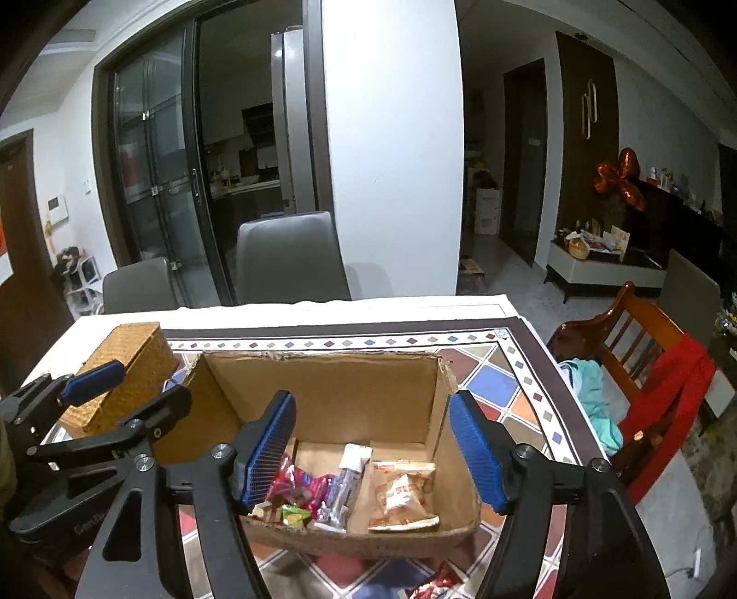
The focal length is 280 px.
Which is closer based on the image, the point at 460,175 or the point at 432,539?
the point at 432,539

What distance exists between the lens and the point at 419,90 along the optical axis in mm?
915

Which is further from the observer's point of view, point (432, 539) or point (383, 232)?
point (383, 232)

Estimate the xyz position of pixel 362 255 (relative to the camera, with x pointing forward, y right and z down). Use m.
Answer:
(1.357, -0.051, -0.299)

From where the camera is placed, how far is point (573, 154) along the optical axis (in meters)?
1.56

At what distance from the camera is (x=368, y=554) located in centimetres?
16.0

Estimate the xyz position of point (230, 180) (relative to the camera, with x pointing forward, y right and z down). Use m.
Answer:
(3.115, -1.885, -1.815)

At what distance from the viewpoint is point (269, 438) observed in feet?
0.29

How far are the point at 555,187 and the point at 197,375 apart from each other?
2.60m

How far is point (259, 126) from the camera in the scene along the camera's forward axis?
2.67 metres

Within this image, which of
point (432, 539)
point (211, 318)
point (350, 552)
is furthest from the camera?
point (211, 318)

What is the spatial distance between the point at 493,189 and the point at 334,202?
8.451 feet

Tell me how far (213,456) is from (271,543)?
0.625 ft

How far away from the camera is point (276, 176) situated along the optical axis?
308.9 cm

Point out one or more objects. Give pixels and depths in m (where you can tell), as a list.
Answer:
- orange packet [403,493]: 0.223 m
- red wrapper [431,585]
- box [323,392]: 0.261 m

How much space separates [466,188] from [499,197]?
1.370 ft

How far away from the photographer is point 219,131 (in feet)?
8.56

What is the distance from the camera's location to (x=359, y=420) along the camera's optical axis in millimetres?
285
